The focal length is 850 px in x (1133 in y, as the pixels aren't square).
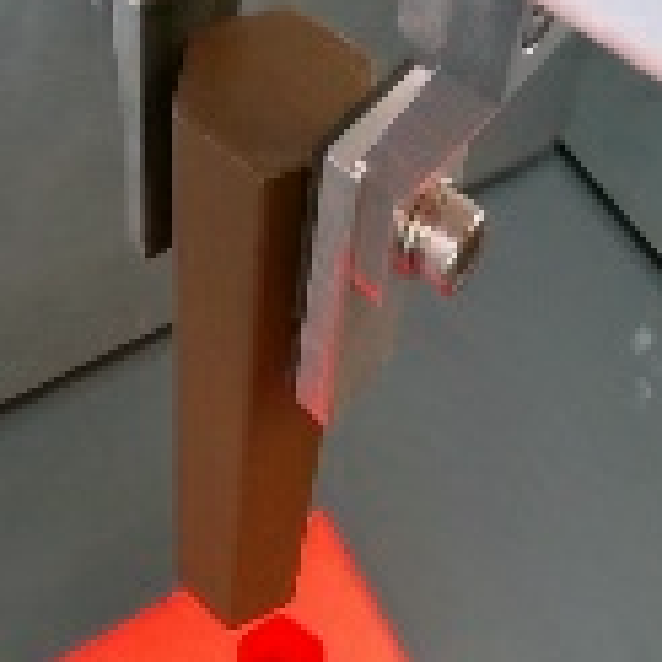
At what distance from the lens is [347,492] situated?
422 mm

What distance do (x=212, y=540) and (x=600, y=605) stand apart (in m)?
0.285

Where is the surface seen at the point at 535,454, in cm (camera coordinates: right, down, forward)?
(10.4, 4.9, 45.1)

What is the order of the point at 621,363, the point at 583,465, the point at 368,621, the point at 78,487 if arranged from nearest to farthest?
1. the point at 368,621
2. the point at 78,487
3. the point at 583,465
4. the point at 621,363

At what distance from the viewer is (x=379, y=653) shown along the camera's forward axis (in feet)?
1.061

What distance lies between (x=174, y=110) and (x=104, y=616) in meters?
0.279

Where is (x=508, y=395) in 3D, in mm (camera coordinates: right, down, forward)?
(93, 27, 470)

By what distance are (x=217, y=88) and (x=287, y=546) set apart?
82mm

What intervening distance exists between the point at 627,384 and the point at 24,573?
32.7 centimetres

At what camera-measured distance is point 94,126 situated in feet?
1.409

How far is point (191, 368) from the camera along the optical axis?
153mm

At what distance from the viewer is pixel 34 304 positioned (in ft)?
1.373

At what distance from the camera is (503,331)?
1.626ft

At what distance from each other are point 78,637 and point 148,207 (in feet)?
0.849

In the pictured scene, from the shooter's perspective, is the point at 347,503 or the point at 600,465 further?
the point at 600,465

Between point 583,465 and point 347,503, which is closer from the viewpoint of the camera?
point 347,503

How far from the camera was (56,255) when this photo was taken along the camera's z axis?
1.386 feet

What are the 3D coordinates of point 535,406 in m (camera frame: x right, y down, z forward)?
(0.107, 0.031, 0.468)

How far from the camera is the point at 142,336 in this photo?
44.7 centimetres

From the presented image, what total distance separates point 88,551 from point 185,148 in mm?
287

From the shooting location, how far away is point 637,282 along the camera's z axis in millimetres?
530

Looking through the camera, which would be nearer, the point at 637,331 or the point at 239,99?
the point at 239,99

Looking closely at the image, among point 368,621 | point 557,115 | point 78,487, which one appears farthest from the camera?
point 557,115
